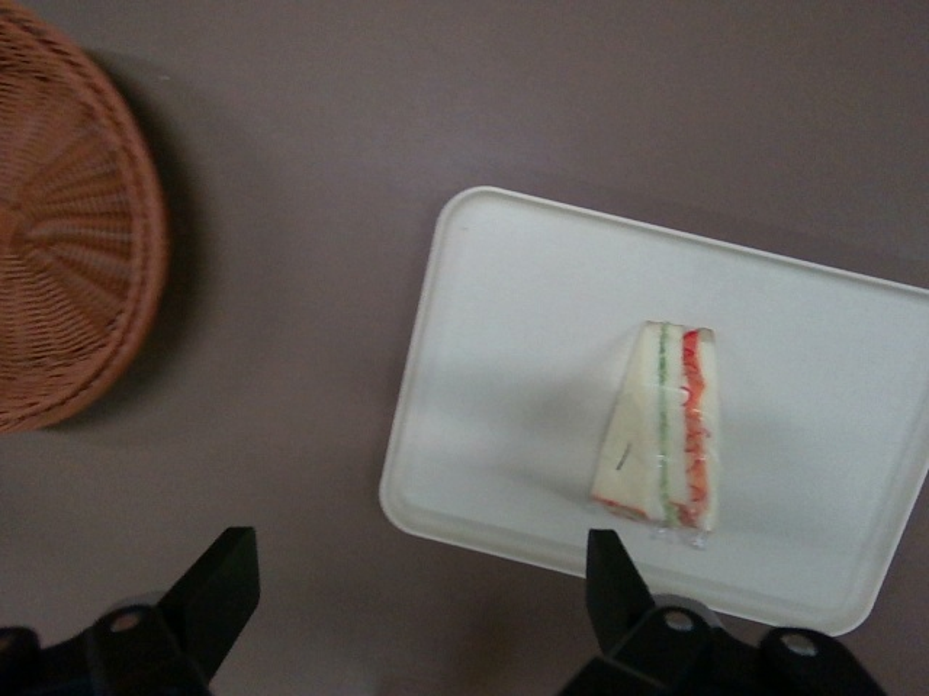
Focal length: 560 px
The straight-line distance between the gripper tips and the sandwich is 25 centimeters.
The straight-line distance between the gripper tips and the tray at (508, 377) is 26 centimeters.
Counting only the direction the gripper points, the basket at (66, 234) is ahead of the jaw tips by 27 centimeters.
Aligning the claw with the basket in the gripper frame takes 28 centimeters to the left and 10 centimeters up.
